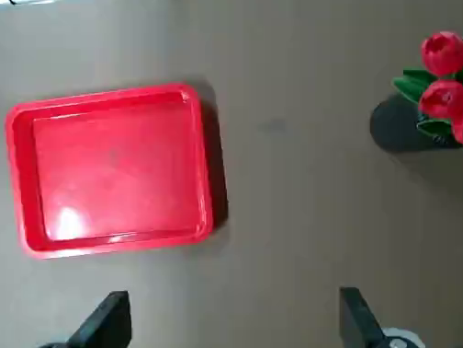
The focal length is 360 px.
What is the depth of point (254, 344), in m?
0.613
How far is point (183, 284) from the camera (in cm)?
61.7
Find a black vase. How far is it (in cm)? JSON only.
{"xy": [394, 119], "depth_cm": 48.9}
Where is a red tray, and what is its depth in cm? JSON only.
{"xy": [107, 165], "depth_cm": 61.8}
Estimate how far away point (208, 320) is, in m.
0.616
